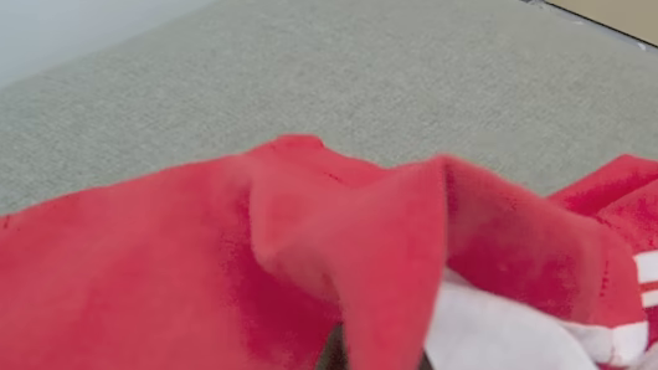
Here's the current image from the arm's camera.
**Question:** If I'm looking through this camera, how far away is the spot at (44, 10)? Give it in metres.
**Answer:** 0.510 metres

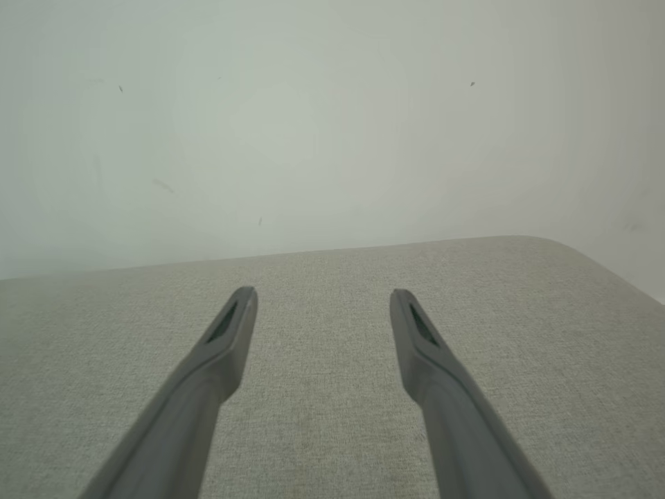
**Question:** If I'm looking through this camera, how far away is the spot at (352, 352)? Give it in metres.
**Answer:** 0.270 metres

